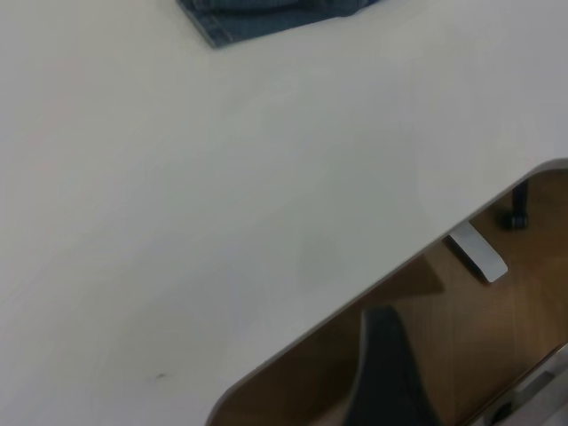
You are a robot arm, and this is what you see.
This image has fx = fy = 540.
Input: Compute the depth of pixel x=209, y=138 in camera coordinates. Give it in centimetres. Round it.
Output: 43
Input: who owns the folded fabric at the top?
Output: I can't tell who owns it from the photo.
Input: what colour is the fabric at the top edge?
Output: The fabric is dark blue.
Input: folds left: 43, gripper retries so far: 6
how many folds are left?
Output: There are 43 folds left.
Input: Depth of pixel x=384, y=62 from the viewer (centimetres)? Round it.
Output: 49
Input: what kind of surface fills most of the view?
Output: It's a plain, pale tabletop with a rounded corner.
